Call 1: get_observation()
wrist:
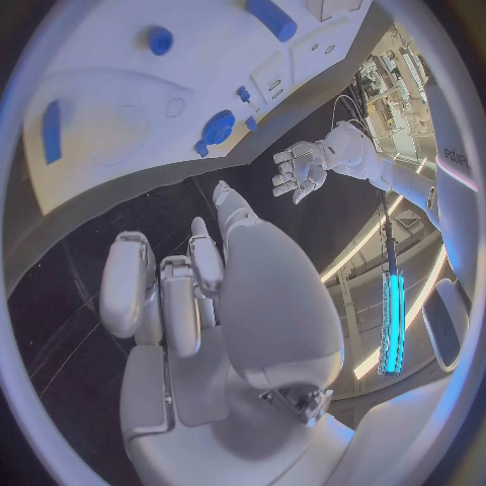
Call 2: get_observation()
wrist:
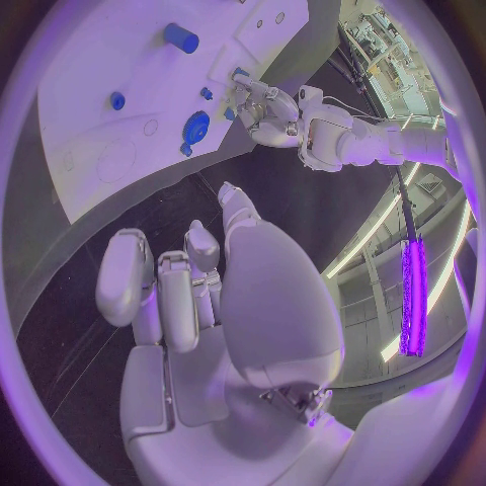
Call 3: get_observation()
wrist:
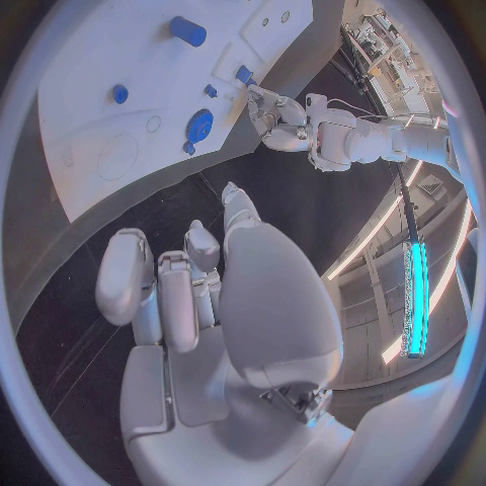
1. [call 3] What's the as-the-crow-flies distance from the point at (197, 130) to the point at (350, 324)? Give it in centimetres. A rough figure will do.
351
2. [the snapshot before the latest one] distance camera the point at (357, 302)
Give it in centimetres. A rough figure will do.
207
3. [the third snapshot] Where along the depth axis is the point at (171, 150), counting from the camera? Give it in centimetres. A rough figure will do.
22
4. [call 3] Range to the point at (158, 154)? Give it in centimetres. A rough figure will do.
20
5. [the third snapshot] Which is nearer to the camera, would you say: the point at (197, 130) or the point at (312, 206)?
point at (197, 130)
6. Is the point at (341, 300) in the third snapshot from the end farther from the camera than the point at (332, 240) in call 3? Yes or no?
yes
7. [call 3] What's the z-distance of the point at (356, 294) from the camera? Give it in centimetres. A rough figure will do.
216
